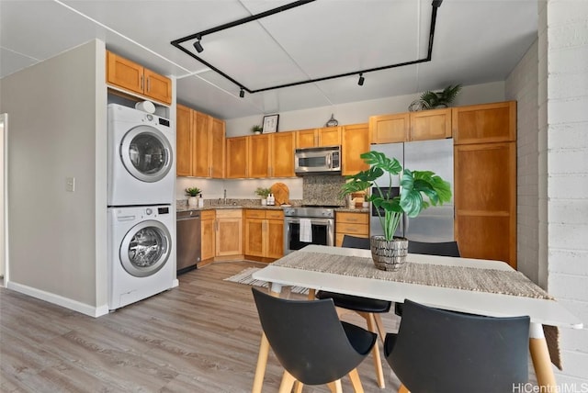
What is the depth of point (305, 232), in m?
3.896
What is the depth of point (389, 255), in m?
1.330
